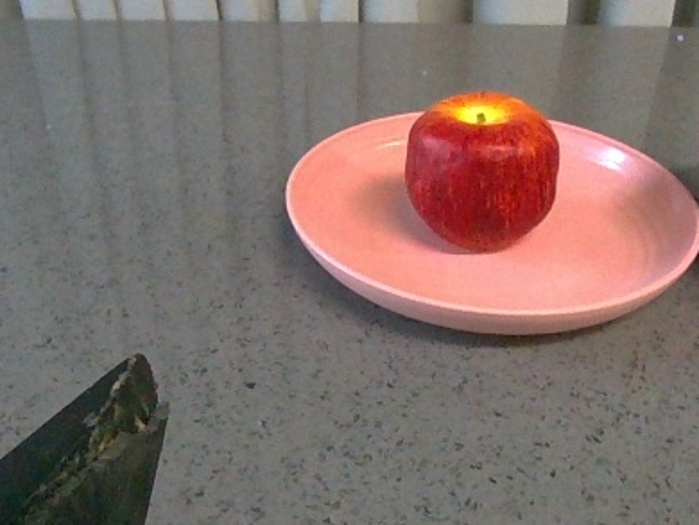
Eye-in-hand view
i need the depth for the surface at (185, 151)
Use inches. About 17.8 in
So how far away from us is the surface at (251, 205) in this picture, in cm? About 39.0 cm
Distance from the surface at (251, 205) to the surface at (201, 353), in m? About 0.123 m
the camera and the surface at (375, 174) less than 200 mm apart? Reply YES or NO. NO
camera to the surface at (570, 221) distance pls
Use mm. About 360 mm
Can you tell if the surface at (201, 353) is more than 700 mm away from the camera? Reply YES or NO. NO
